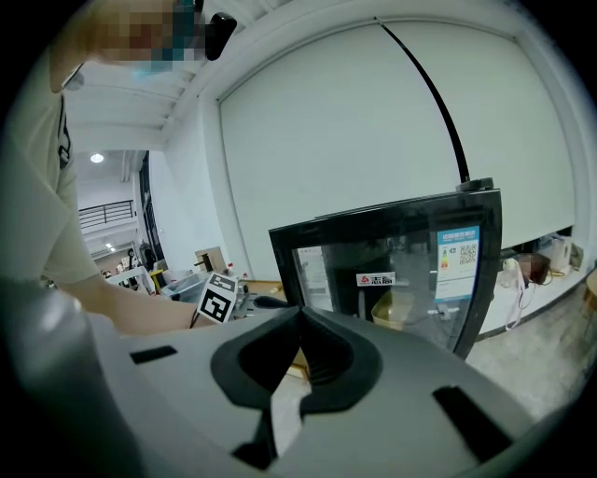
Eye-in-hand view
Prompt: quick check: the point at 216,127 or the point at 323,200 closer to cam?
Response: The point at 323,200.

Prompt: quick check: the point at 241,225 or the point at 285,135 closer to cam?
Response: The point at 285,135.

Prompt: I'd like the distance from the camera to the point at 234,123. A rough figure will do.
Response: 105 cm.

